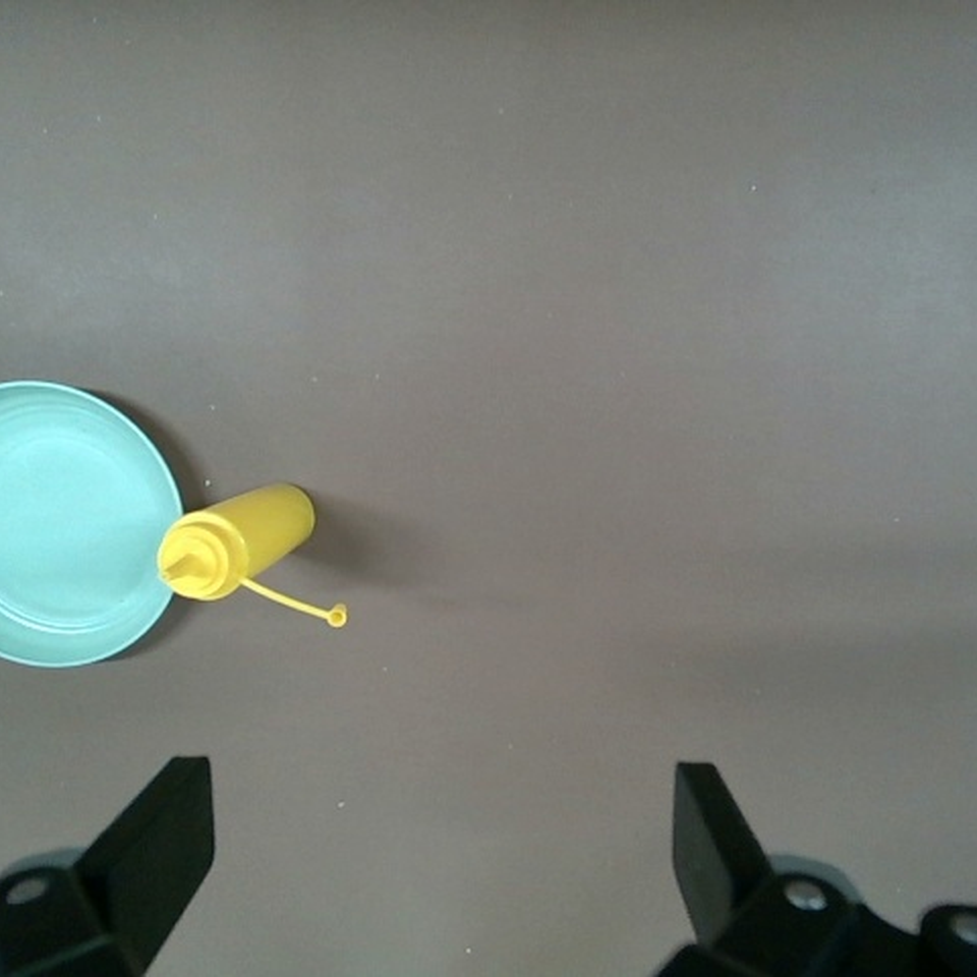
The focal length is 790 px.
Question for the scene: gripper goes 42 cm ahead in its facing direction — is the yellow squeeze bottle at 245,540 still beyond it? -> Nope
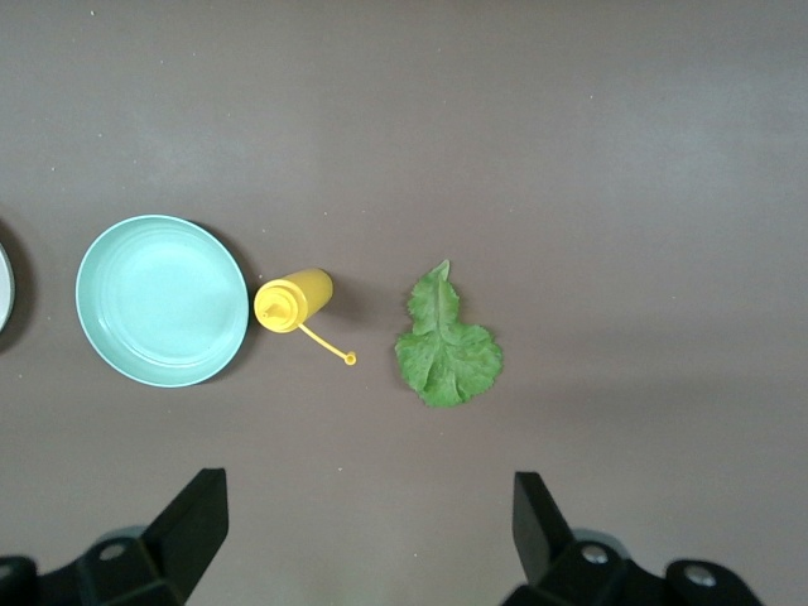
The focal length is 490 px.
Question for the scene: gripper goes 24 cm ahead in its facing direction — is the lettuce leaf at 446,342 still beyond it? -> Yep
